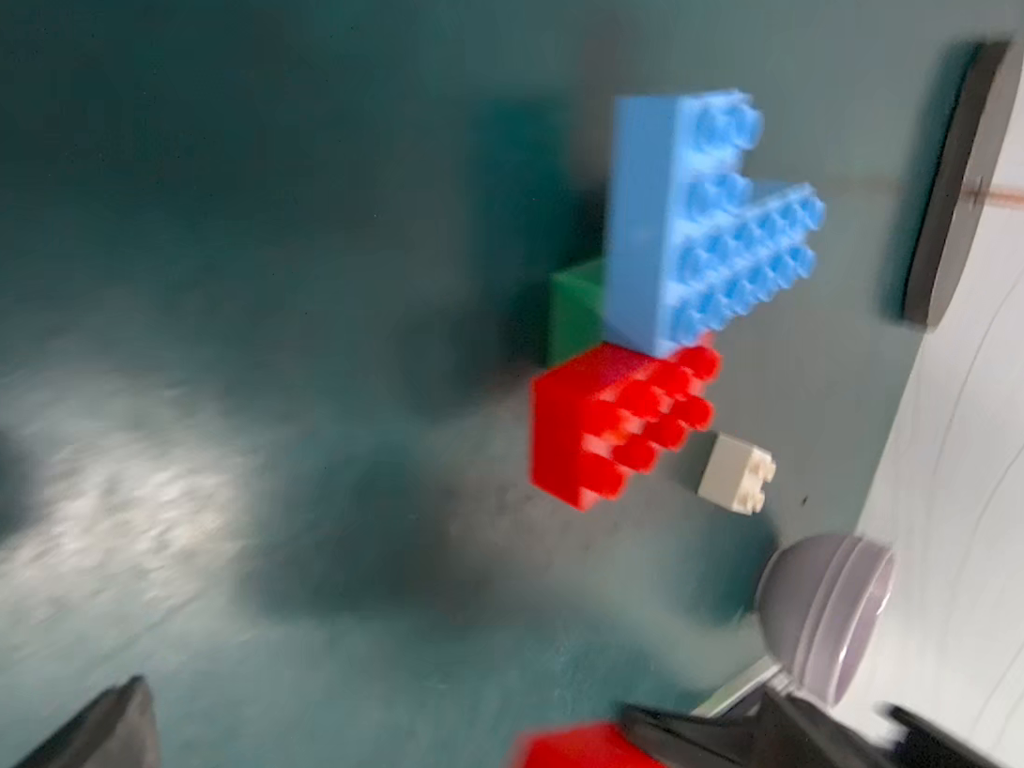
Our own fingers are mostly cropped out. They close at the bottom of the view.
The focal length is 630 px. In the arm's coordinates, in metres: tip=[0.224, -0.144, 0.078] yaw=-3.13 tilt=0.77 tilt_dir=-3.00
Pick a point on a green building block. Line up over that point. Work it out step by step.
Green building block: at (573, 324)
Spot straight below the gripper: (249, 536)
Gap right in the picture ≈ 0.102 m
Gap up in the picture ≈ 0.026 m
Picture right, in the arm's axes = (cos(yaw), sin(yaw)) = (cos(-3.13), sin(-3.13)) = (-1.000, -0.012)
Picture up, in the arm's axes = (-sin(yaw), cos(yaw)) = (0.012, -1.000)
Move = gap right × picture right + gap up × picture up = 0.102 × (-1.000, -0.012) + 0.026 × (0.012, -1.000) = (-0.102, -0.027) m
Goal = tip + move = (0.224, -0.144) + (-0.102, -0.027) = (0.122, -0.171) m
Distance to move = √((-0.102)² + (-0.027)²) = 0.106 m
Lined up before the move (within 0.02 m)? 0.106 ≥ 0.02, so no
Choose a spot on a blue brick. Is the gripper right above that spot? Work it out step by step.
Blue brick: at (705, 245)
Spot straight below the gripper: (249, 536)
Gap right in the picture ≈ 0.118 m
Gap up in the picture ≈ 0.050 m
Picture right, in the arm's axes = (cos(yaw), sin(yaw)) = (cos(-3.13), sin(-3.13)) = (-1.000, -0.012)
Picture up, in the arm's axes = (-sin(yaw), cos(yaw)) = (0.012, -1.000)
Move = gap right × picture right + gap up × picture up = 0.118 × (-1.000, -0.012) + 0.050 × (0.012, -1.000) = (-0.117, -0.051) m
Goal = tip + move = (0.224, -0.144) + (-0.117, -0.051) = (0.107, -0.195) m
Distance to move = √((-0.117)² + (-0.051)²) = 0.128 m
Lined up (within 0.02 m)? 0.128 ≥ 0.02, so no
